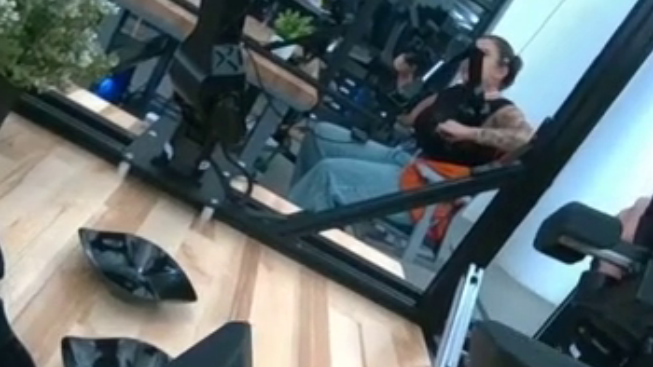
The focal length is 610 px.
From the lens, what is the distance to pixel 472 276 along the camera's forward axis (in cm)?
74.8

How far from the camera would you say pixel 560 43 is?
4209 mm

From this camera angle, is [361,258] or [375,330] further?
[361,258]

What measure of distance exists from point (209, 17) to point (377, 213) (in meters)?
0.29

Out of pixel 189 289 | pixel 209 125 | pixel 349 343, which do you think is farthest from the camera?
pixel 209 125

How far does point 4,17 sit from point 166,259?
0.24 meters

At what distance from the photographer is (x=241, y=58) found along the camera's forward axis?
0.68m

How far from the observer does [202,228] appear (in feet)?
2.26

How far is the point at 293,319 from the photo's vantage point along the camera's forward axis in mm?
618

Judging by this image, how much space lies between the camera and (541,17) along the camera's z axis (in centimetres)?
429.1

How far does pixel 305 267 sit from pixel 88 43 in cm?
35.4

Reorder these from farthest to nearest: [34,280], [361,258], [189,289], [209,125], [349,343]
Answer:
1. [361,258]
2. [209,125]
3. [349,343]
4. [189,289]
5. [34,280]

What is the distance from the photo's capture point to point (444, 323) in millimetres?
764

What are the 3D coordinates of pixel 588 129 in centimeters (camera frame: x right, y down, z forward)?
(29.9, -6.0, 70.7)

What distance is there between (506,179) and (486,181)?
0.082ft

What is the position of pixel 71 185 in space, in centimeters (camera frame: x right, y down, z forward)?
(-26.0, 0.2, 61.3)

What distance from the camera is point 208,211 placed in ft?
2.34

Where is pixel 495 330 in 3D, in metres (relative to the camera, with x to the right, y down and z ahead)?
(0.028, 0.025, 0.100)

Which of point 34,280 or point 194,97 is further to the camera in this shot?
point 194,97

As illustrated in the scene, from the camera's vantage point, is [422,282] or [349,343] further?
[422,282]

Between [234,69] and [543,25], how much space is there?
405.3 cm

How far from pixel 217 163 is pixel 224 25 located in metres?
0.17

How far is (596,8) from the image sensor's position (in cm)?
412.5
